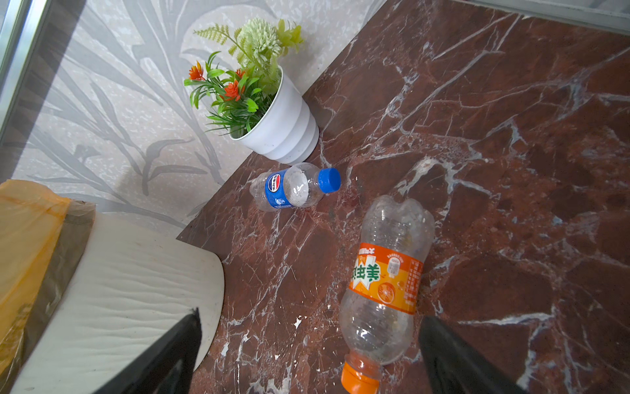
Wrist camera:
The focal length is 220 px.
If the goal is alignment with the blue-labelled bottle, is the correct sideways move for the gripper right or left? left
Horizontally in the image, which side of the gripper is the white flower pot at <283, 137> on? left
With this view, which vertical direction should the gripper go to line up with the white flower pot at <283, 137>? up
